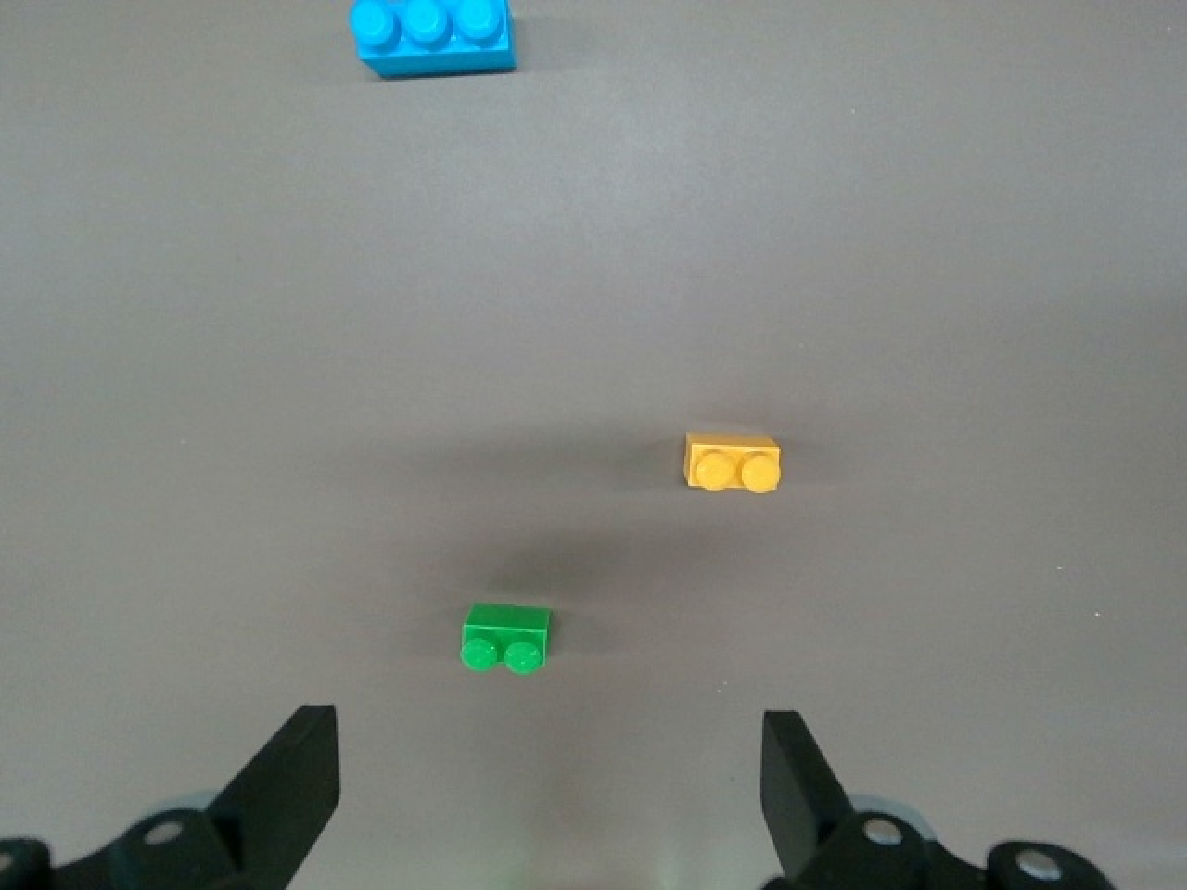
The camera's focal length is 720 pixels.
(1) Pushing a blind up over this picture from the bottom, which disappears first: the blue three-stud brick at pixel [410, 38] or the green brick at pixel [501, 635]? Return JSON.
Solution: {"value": "the green brick"}
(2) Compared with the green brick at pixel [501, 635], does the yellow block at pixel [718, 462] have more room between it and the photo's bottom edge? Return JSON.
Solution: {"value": "yes"}
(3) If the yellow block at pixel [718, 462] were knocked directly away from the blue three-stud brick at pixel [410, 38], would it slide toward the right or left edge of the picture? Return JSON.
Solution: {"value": "right"}
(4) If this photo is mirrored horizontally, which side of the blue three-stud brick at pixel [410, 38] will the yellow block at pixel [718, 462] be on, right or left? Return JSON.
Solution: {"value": "left"}
